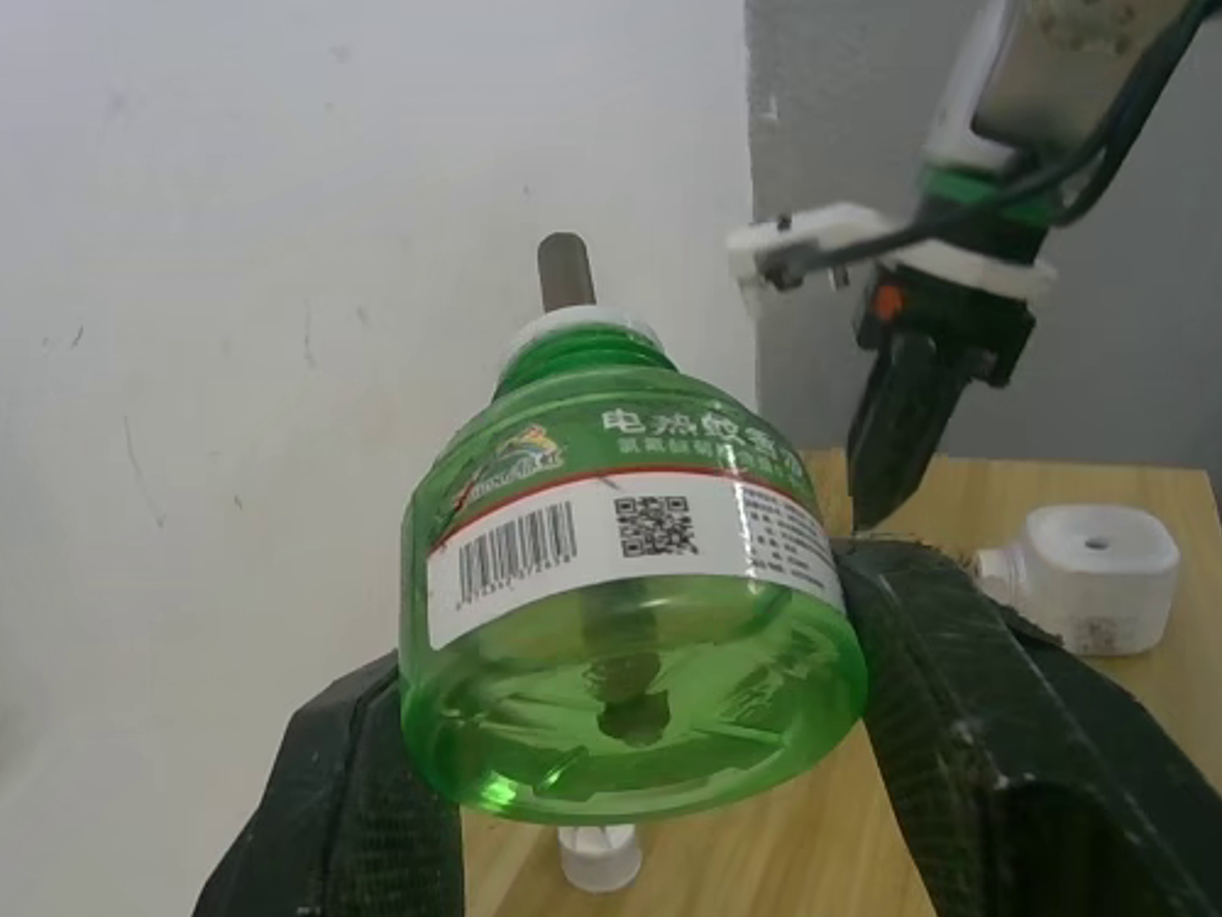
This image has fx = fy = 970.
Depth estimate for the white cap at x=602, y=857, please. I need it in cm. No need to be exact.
33 centimetres.
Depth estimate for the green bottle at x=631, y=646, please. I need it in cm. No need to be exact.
8 centimetres.
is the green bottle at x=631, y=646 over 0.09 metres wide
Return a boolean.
false
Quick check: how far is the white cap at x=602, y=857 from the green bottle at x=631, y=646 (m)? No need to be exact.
About 0.27 metres apart.
